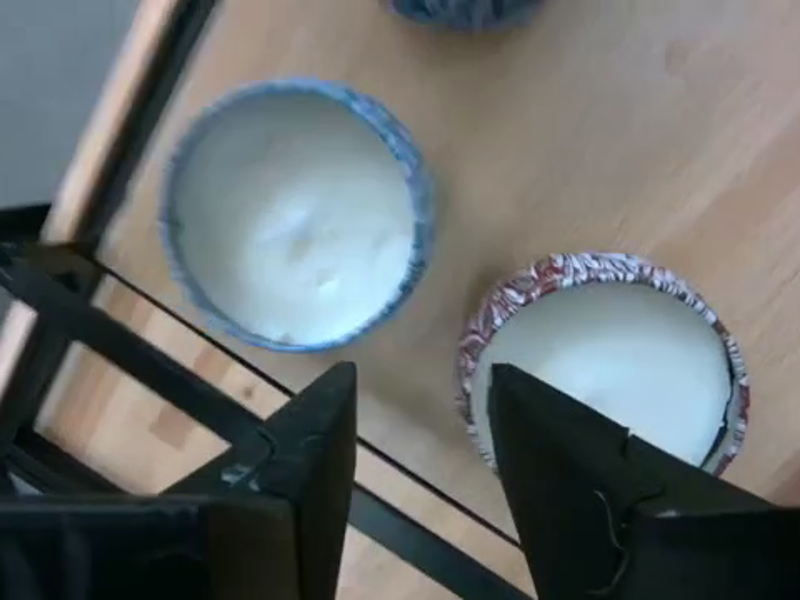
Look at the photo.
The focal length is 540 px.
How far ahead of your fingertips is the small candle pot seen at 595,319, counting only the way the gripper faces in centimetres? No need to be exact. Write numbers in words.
One centimetre

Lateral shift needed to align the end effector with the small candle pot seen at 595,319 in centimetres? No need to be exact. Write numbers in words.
Right four centimetres

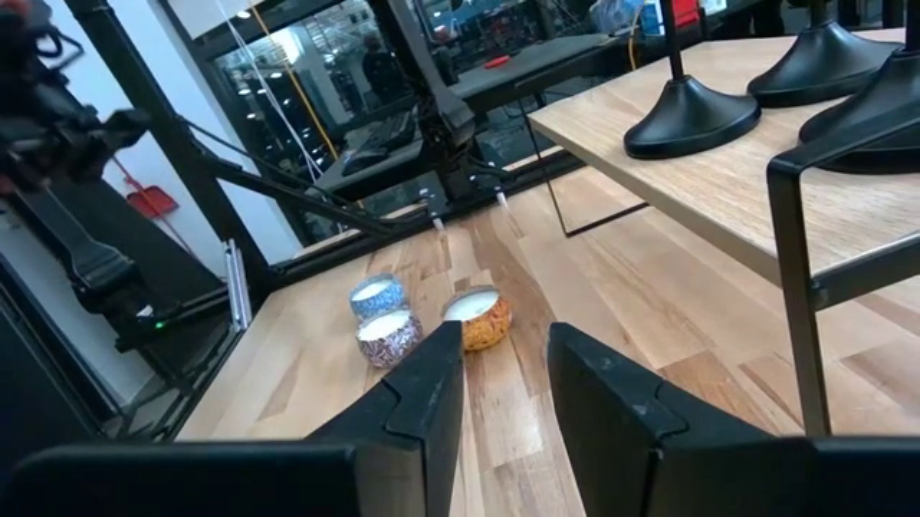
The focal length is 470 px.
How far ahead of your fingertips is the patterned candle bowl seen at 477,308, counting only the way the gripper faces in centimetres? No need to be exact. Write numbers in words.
Twenty-seven centimetres

